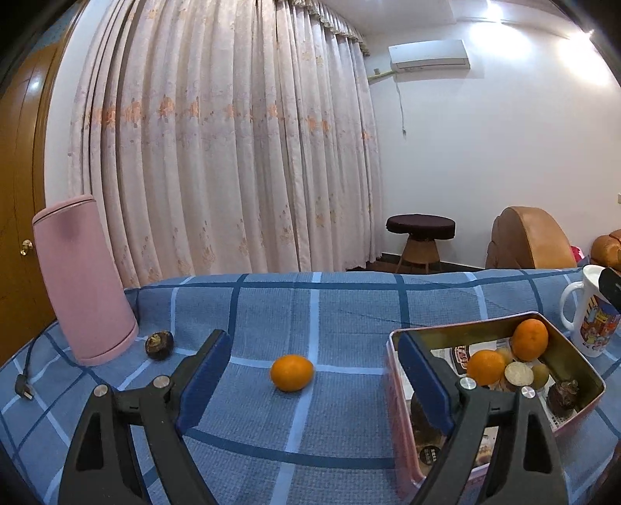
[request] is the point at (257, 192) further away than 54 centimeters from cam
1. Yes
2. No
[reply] 1. Yes
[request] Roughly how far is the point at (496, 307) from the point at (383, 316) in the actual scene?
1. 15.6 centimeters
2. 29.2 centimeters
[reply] 1. 15.6 centimeters
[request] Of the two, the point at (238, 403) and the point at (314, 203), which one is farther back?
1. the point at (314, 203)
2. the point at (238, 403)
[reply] 1. the point at (314, 203)
